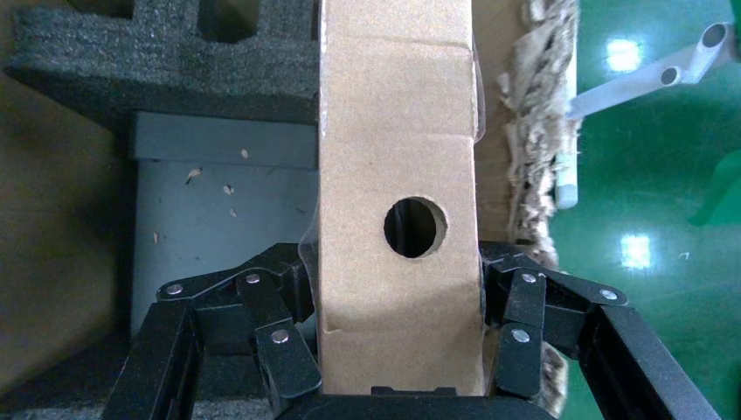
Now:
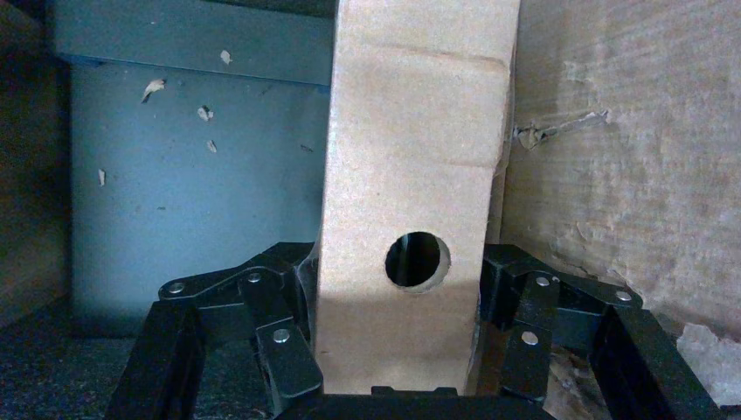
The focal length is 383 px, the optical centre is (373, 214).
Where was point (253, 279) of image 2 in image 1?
on the gripper
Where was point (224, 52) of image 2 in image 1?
[243, 150]
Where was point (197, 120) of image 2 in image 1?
[222, 194]
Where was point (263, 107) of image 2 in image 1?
[269, 183]
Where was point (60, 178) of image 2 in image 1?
[127, 239]
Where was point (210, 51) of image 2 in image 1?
[233, 150]
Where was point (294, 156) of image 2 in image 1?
[292, 216]
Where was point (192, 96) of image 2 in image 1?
[220, 179]
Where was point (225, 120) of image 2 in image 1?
[242, 193]
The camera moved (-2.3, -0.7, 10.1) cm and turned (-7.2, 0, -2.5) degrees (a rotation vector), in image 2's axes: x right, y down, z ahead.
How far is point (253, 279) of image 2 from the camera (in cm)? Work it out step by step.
In image 1: it moves with the camera, so can't triangulate
Depth by eye ≈ 11.1 cm
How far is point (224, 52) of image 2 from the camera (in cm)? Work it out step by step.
In image 1: (243, 150)
Lens distortion: small
Corrected for the turn = (243, 150) rotated by (7.2, 0, 2.5) degrees = (243, 93)
Parallax in y = 93 - 52 = 41 px
Pixels from centre = 93 - 214 = -121 px
Depth = (focal length × move down - pixels from centre × move ahead) / parallax = (383 × (-0.7) - (-121) × 10.1) / 41 = (-268.1 - (-1222.1)) / 41 = 954 / 41 = 23.3 cm
